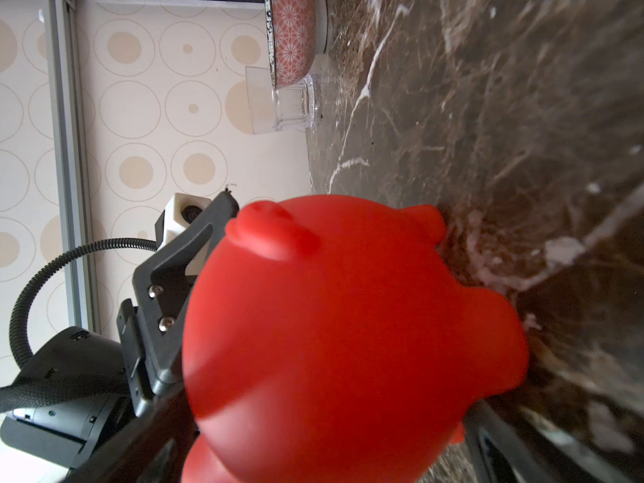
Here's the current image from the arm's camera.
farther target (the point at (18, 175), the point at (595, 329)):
the point at (18, 175)
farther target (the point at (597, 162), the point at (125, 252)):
the point at (125, 252)
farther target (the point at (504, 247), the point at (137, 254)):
the point at (137, 254)
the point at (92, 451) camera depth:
18.4 cm
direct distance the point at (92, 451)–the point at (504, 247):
26.6 cm
